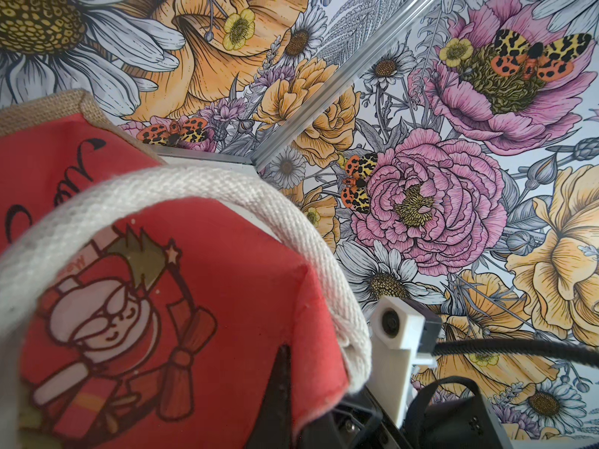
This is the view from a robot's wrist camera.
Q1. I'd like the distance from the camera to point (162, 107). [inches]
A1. 16.9 in.

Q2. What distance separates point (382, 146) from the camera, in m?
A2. 0.674 m.

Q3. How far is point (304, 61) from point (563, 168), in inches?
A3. 23.5 in.

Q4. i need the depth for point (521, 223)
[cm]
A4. 58.2 cm.

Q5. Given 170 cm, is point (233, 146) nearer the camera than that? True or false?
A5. True.

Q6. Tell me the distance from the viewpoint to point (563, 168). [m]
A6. 0.542 m.

